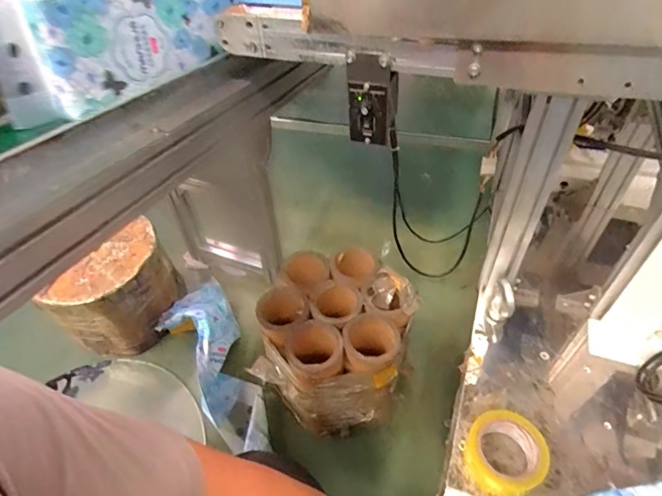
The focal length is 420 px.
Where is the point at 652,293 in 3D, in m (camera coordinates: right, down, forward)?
(0.499, 0.070, 0.661)

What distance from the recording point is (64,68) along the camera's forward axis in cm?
54.7

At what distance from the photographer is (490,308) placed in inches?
32.50

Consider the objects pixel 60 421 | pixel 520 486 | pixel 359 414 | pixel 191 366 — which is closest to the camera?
pixel 60 421

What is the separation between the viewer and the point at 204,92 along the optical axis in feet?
2.112

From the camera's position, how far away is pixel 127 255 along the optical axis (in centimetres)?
91.4

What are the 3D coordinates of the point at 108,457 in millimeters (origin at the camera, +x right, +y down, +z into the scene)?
(-142, 134, 269)

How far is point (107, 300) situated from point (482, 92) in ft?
4.117

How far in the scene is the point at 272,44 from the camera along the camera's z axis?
64.0cm

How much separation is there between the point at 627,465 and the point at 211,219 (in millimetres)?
988

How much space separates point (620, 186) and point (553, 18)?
63.3 cm

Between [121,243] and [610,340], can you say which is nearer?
[610,340]

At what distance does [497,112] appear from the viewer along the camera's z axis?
1.121m

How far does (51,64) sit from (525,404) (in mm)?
849

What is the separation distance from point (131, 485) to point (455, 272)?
99.8 centimetres

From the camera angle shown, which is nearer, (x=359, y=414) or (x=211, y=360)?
(x=359, y=414)

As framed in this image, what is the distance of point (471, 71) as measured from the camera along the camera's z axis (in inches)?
21.68

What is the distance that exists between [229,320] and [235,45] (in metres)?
0.615

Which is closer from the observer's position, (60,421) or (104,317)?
(60,421)

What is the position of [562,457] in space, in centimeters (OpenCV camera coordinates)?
(35.2, 31.9, 64.8)

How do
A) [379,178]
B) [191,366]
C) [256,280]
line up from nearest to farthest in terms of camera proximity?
[191,366], [256,280], [379,178]

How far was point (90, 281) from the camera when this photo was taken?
0.872m

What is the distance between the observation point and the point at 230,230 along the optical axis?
1097 millimetres
